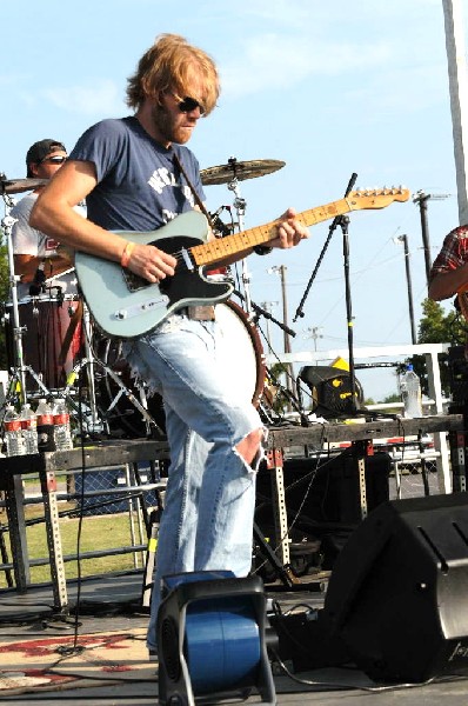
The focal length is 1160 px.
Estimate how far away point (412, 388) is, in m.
8.32
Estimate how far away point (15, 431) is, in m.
6.68
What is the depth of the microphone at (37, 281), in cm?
839.5
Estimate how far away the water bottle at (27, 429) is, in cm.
679.7
